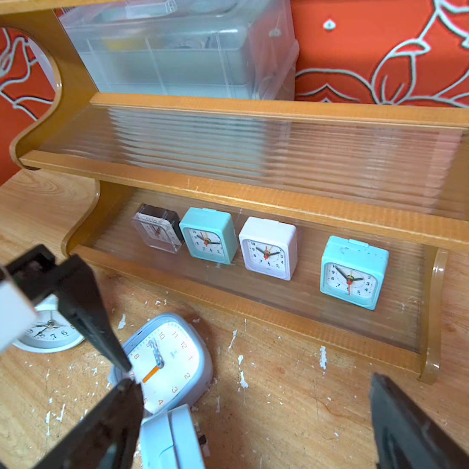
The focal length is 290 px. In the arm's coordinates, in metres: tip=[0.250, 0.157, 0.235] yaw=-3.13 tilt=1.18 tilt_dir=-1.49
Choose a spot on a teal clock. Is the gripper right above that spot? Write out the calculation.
Teal clock: pixel (354, 263)
Spot straight below the gripper: (296, 458)
Gap right in the image ≈ 0.075 m
Gap up in the image ≈ 0.138 m
Image right, in the arm's axes = (cos(yaw), sin(yaw)) = (cos(-3.13), sin(-3.13)) = (-1.000, -0.012)
Image up, in the arm's axes = (-sin(yaw), cos(yaw)) = (0.012, -1.000)
Move = gap right × image right + gap up × image up = 0.075 × (-1.000, -0.012) + 0.138 × (0.012, -1.000) = (-0.073, -0.139) m
New position = tip + move = (0.250, 0.157) + (-0.073, -0.139) = (0.177, 0.018) m
Distance to move = √((-0.073)² + (-0.139)²) = 0.157 m
Lined up (within 0.02 m)? 0.157 ≥ 0.02, so no
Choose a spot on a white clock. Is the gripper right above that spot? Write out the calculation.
White clock: pixel (50, 336)
Spot straight below the gripper: (296, 458)
Gap right in the image ≈ -0.284 m
Gap up in the image ≈ 0.110 m
Image right, in the arm's axes = (cos(yaw), sin(yaw)) = (cos(-3.13), sin(-3.13)) = (-1.000, -0.012)
Image up, in the arm's axes = (-sin(yaw), cos(yaw)) = (0.012, -1.000)
Move = gap right × image right + gap up × image up = -0.284 × (-1.000, -0.012) + 0.110 × (0.012, -1.000) = (0.285, -0.107) m
New position = tip + move = (0.250, 0.157) + (0.285, -0.107) = (0.535, 0.050) m
Distance to move = √(0.285² + (-0.107)²) = 0.304 m
Lined up (within 0.02 m)? 0.304 ≥ 0.02, so no
